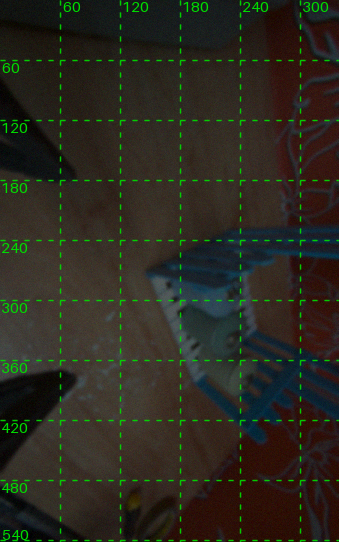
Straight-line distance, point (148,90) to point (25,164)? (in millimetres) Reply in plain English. Point (25,164) lies at a distance from point (148,90) of about 291 mm.
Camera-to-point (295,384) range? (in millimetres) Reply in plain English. As far as I can tell, point (295,384) is 369 mm from the camera.
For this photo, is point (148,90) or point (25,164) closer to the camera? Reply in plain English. The nearer to the camera, of point (148,90) and point (25,164), is point (25,164).
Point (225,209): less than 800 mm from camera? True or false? true
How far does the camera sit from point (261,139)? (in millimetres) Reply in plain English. Relative to the camera, point (261,139) sits at a depth of 409 mm.
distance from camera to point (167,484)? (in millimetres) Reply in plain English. From where the picture was taken, point (167,484) is about 465 mm away.
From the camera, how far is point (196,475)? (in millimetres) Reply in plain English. Relative to the camera, point (196,475) sits at a depth of 523 mm.
